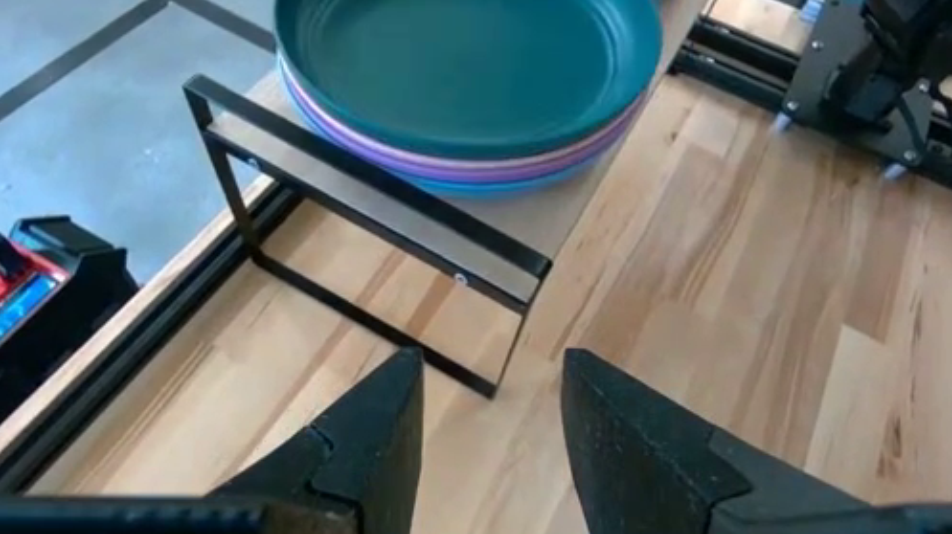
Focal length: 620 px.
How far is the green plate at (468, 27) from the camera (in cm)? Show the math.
Physical span ≈ 18.9 cm
Opposite edges: (278, 39), (659, 39)
Span in the image = 659 − 278 = 381 px
Distance from the camera = focal length × physical span / span in the image = 620 × 18.9 / 381 = 30.8 cm
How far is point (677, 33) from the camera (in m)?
0.41
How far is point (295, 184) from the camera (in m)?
0.32
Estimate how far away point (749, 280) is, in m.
0.49
